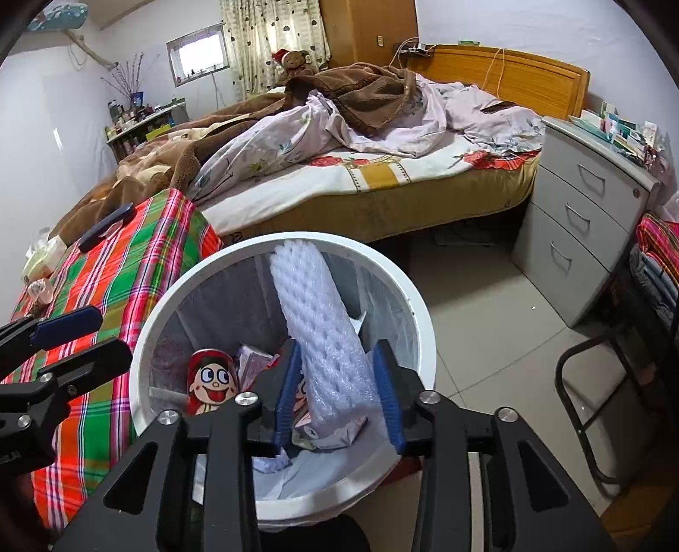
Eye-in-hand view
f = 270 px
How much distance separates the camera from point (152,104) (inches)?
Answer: Roughly 66.2 inches from the viewpoint.
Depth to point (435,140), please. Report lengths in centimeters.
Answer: Looks like 70.0 centimeters.
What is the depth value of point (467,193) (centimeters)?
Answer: Approximately 64.6 centimeters.
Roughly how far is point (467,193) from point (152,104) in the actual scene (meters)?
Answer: The distance is about 2.799 meters.
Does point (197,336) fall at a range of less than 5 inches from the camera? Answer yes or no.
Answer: No
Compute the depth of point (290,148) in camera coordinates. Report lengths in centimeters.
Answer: Somewhere near 63.4 centimeters.
